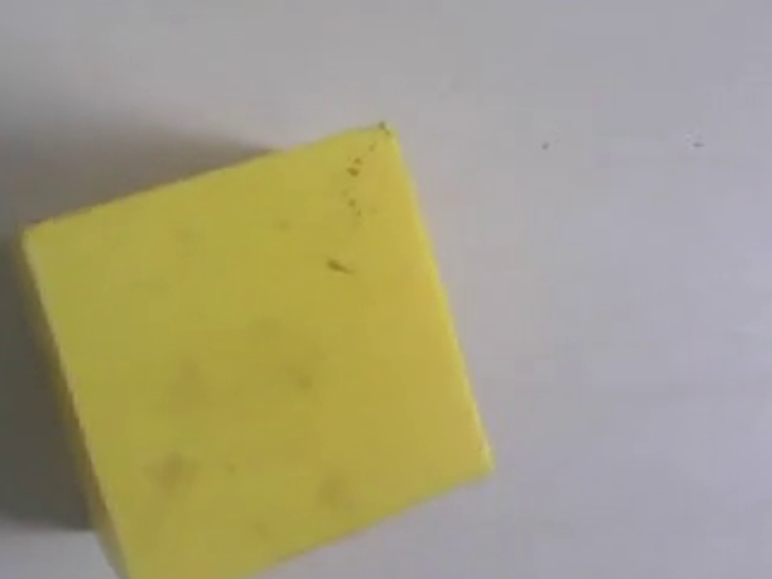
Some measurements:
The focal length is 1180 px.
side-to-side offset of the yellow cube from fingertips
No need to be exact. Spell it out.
eighteen millimetres to the left
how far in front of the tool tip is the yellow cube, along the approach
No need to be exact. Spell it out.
fifty-nine millimetres
